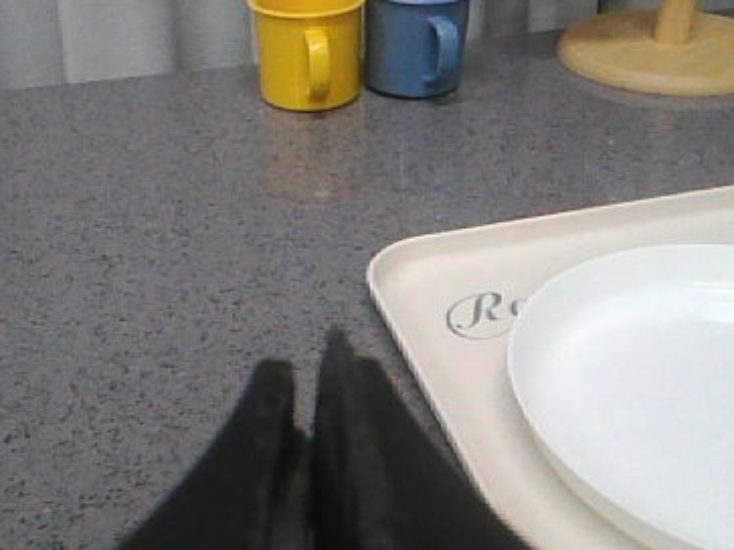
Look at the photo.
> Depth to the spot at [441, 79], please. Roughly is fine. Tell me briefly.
Depth: 648 mm.
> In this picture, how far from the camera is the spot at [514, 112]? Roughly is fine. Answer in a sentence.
It's about 636 mm away.
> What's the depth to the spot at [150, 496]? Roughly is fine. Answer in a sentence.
It's 353 mm away.
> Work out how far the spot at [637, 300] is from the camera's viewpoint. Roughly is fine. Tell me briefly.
434 mm from the camera.
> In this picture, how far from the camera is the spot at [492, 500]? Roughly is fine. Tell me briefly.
About 350 mm from the camera.
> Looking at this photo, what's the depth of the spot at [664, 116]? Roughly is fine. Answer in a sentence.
That's 630 mm.
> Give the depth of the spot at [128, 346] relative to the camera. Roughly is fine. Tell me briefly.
421 mm or so.
